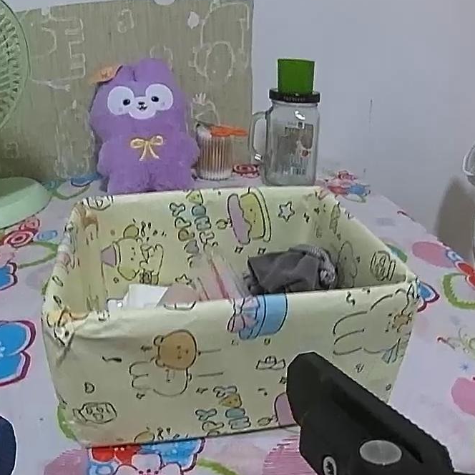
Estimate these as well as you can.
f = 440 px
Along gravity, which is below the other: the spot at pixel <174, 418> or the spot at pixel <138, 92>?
The spot at pixel <174, 418> is lower.
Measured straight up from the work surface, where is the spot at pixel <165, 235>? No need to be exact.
Its height is 3 inches.
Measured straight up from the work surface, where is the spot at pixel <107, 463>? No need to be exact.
It's 0 inches up.
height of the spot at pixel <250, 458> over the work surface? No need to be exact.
It's 0 inches up.
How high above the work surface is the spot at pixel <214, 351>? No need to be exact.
It's 3 inches up.
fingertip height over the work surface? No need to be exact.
The drop is 4 inches.
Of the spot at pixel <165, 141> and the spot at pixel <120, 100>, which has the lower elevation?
It's the spot at pixel <165, 141>.
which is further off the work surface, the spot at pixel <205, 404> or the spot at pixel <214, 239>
It's the spot at pixel <214, 239>.
